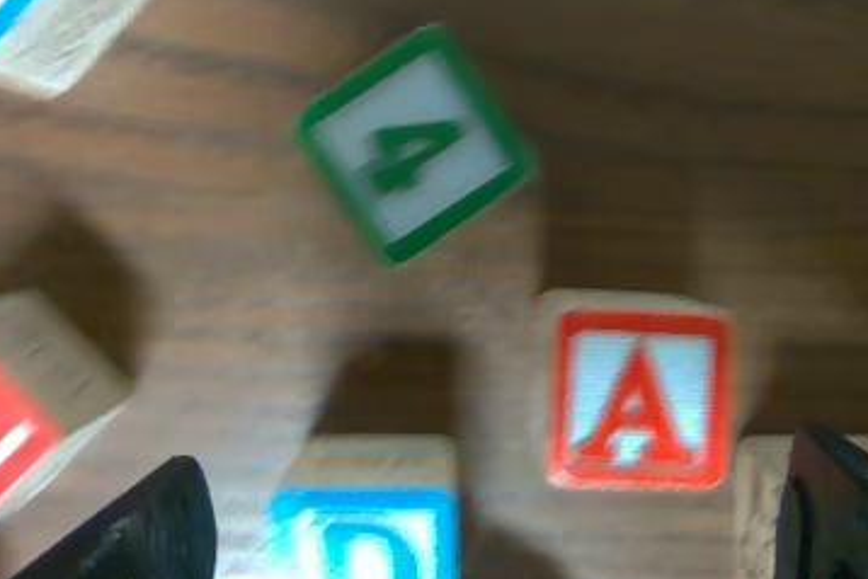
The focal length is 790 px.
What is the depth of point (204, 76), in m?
0.158
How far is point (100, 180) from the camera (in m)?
0.158
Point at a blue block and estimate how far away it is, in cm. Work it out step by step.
Pixel: (379, 531)
Edges: (284, 576), (457, 576)
Size in pixels = 457 - 284 = 173 px
True size ≈ 2.8 cm
Depth = focal length * true size / size in pixels = 790 * 2.8 / 173 = 12.8 cm
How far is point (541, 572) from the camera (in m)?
0.161
